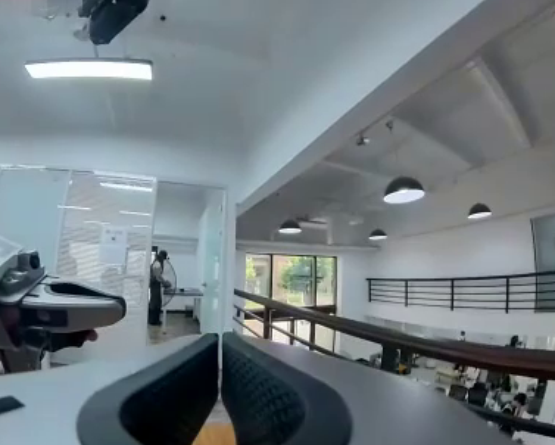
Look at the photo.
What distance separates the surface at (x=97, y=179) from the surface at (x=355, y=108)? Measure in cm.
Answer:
262.2
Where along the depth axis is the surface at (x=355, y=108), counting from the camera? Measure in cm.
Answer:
119.8
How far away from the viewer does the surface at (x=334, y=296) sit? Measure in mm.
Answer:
6067
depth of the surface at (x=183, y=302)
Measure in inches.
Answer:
141.8
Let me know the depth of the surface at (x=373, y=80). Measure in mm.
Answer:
1059
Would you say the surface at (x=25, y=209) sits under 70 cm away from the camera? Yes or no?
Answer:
No.
